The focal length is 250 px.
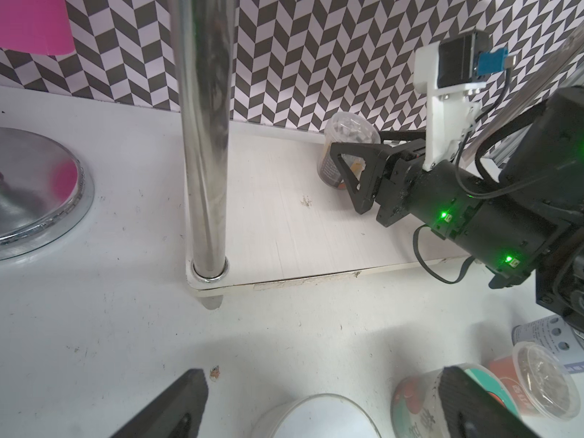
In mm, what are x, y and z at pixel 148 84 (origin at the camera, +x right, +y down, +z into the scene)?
(-219, -191, 411)

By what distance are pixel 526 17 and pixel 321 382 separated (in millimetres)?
684

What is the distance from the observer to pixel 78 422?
19.6 centimetres

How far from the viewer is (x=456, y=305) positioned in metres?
0.356

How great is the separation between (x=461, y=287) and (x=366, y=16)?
1.431 feet

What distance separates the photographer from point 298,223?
11.02 inches

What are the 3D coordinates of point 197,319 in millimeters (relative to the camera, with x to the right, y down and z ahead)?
(-96, 99, 257)

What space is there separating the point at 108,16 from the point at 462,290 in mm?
619

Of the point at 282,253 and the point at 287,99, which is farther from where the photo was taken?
the point at 287,99

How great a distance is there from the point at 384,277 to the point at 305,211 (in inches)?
6.28

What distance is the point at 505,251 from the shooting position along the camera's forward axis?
7.04 inches

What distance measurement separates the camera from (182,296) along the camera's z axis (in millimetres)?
267

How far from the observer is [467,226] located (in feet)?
0.645

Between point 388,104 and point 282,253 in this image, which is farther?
point 388,104

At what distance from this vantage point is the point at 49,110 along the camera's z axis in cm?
36.6

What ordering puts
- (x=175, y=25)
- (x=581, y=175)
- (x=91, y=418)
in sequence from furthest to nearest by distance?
(x=91, y=418)
(x=581, y=175)
(x=175, y=25)

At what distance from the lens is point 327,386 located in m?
0.248
